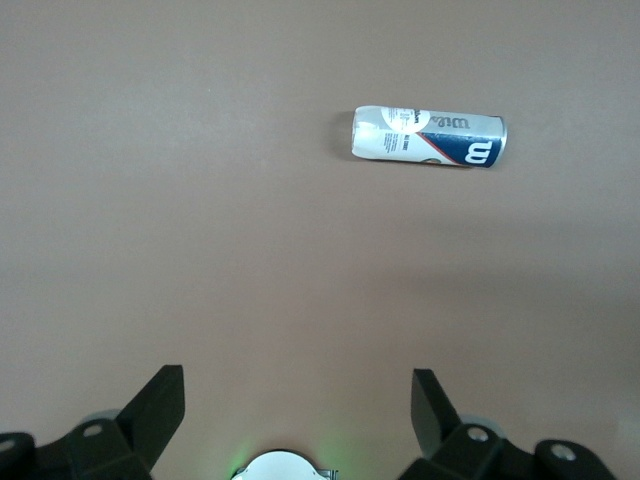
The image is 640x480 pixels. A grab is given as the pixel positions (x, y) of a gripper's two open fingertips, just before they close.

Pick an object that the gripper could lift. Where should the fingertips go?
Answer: [[421, 167], [429, 105]]

